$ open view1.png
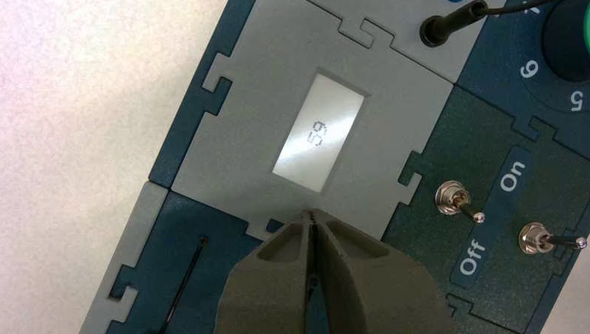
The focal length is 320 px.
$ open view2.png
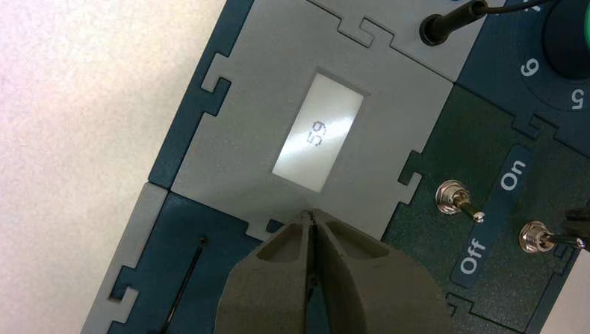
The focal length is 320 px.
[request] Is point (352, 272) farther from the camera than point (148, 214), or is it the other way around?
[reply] point (148, 214)
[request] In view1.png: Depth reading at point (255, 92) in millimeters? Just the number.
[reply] 138
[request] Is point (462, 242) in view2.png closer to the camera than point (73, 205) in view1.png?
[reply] No
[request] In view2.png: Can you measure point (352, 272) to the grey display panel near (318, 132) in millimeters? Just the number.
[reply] 77
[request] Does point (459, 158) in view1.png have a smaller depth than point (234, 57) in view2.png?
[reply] No
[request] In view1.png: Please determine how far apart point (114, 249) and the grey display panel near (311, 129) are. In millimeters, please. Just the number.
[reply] 99
